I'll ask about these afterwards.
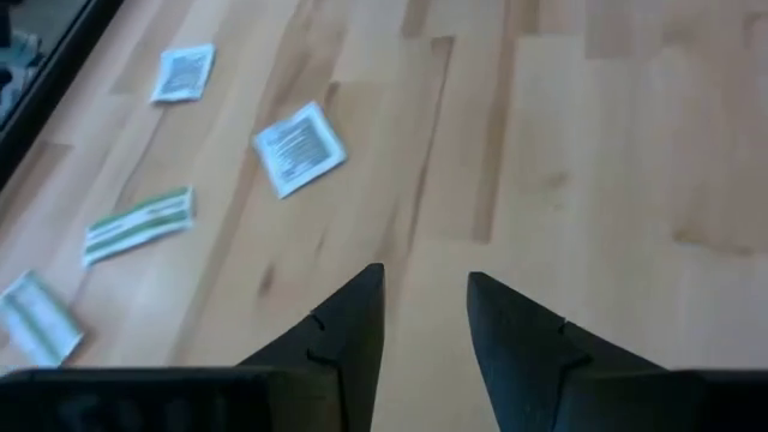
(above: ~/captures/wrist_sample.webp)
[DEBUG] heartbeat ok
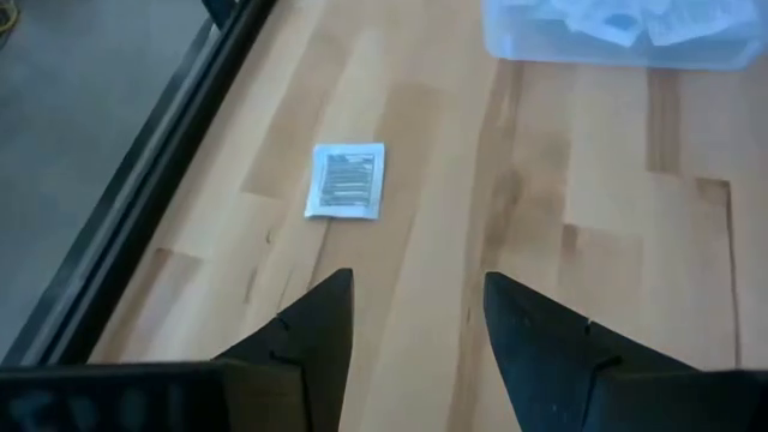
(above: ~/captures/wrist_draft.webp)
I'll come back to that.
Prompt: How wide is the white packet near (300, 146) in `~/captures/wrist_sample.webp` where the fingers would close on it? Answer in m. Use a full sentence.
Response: The physical width of the white packet near (300, 146) in `~/captures/wrist_sample.webp` comes out to 0.053 meters.

